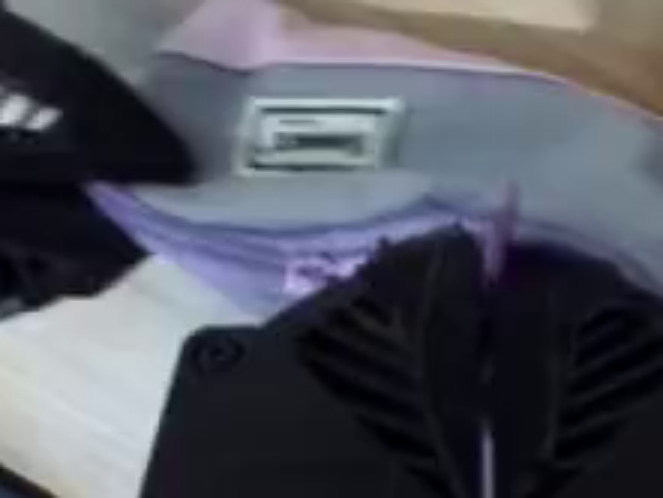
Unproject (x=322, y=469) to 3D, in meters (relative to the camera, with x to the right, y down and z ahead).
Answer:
(-0.001, 0.026, 0.132)

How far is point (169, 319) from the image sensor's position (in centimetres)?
39.5

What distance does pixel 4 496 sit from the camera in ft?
1.580

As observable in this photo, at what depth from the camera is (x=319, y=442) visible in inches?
5.33

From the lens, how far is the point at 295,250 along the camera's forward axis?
244 mm

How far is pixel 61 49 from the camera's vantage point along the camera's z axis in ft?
0.823

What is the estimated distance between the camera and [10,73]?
0.235 m

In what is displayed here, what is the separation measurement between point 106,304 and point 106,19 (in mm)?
111

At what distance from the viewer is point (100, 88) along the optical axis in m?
0.253

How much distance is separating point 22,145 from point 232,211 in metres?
0.047

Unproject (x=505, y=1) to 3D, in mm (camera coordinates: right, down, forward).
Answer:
(45, -64, 278)

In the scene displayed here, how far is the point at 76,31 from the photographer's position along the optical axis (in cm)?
34.7

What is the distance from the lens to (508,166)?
23.9 cm

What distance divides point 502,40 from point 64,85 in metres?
0.110

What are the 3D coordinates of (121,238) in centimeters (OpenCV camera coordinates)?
(-4.9, -0.3, 27.0)
